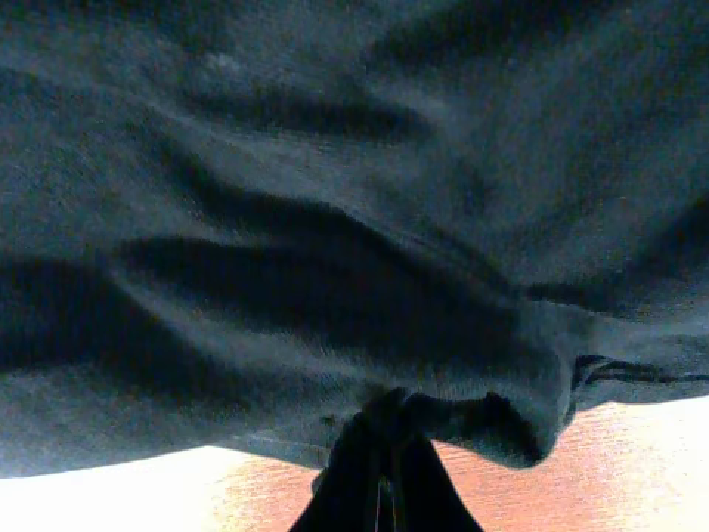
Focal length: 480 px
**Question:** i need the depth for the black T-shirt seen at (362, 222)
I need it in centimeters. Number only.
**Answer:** 9.0

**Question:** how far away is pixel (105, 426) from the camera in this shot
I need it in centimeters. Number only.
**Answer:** 10.6

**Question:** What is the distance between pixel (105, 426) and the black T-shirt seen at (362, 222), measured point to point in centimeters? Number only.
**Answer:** 7.1

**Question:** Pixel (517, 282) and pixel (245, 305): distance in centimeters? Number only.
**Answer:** 5.3

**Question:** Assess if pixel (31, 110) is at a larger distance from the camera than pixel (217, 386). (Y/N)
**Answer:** N

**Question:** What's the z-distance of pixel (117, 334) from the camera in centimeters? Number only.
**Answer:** 10.1

